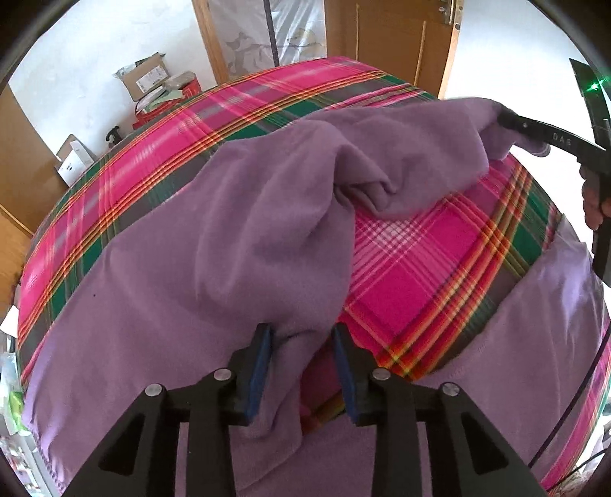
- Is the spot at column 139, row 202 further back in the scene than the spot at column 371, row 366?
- yes
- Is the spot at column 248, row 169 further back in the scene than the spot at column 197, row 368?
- yes
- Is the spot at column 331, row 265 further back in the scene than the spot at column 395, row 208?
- no
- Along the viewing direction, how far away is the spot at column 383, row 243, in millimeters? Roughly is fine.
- Estimated at 147 mm.
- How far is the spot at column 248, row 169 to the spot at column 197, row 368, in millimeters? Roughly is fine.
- That's roughly 135 mm.
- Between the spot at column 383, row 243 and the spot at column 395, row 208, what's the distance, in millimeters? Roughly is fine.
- Best guess: 29 mm.
